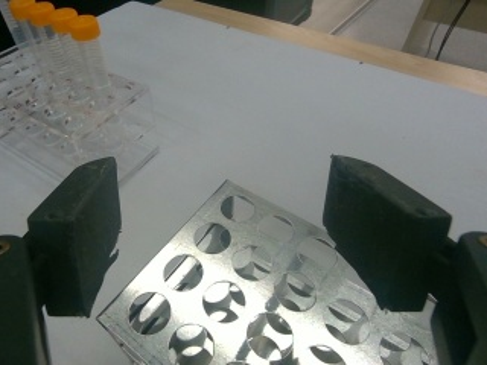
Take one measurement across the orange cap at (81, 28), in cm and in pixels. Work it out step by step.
Physical size: about 2.1 cm
Opposite edges: (70, 33), (97, 23)
Size in pixels = sqrt((97 - 70)^2 + (33 - 23)^2) = 29 px
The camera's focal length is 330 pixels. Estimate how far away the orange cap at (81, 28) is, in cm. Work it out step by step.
Distance = focal length * physical size / size in pixels = 330 * 2.1 / 29 = 23.9 cm
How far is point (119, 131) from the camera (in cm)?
29.0
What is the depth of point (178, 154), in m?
0.316
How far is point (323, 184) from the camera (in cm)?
28.5
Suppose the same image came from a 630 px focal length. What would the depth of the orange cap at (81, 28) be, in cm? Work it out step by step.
Distance = focal length * physical size / size in pixels = 630 * 2.1 / 29 = 45.6 cm
